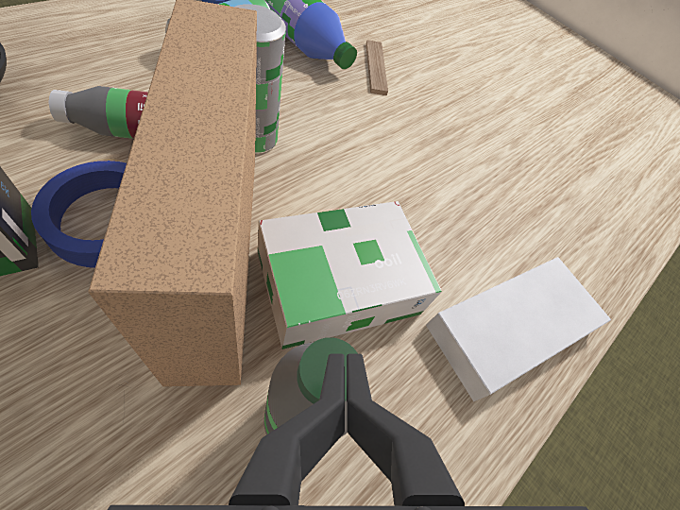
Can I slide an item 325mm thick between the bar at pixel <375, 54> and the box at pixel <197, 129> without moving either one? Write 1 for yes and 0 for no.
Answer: 0
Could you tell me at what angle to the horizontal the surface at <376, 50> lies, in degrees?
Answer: 0 deg.
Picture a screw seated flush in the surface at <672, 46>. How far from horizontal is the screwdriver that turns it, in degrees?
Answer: 0 deg.
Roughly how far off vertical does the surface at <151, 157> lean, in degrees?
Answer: 90 deg.
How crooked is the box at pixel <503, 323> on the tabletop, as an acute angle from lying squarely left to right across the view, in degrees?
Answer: 28 deg.
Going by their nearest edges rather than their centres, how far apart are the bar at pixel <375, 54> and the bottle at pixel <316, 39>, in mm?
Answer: 32mm.
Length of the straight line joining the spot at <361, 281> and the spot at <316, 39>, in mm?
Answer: 359mm.
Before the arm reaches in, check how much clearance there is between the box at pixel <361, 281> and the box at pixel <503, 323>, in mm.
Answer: 11mm.
